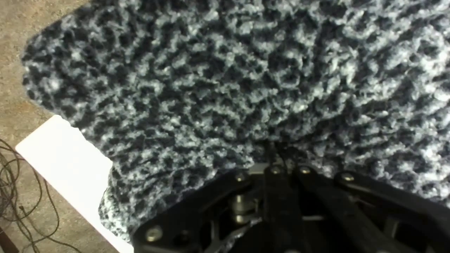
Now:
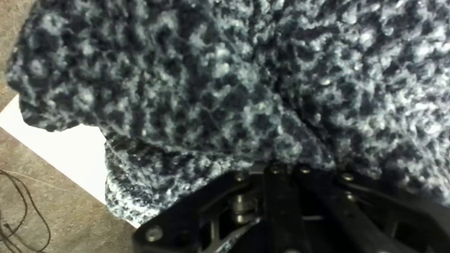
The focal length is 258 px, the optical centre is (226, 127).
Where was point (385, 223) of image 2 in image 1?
on the gripper
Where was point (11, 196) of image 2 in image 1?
[30, 181]
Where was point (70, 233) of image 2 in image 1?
[77, 224]
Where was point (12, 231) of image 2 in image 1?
[25, 213]
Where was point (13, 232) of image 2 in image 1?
[26, 215]
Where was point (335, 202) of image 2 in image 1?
on the gripper
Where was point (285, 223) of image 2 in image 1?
on the gripper
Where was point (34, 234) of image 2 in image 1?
[45, 220]
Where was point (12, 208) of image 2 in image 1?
[28, 193]
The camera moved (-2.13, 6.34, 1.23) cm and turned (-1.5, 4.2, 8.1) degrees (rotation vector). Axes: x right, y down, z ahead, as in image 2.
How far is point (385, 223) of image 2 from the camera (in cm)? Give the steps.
In image 1: it moves with the camera, so can't triangulate
Depth ≈ 10.5 cm
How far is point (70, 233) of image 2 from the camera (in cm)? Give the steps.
In image 1: (77, 224)
Lens distortion: small
Corrected for the turn = (77, 224) rotated by (1.5, -4.2, -8.1) degrees = (68, 242)
Parallax in y = 242 − 233 = 9 px, too small to triangulate
Depth ≈ 148.5 cm
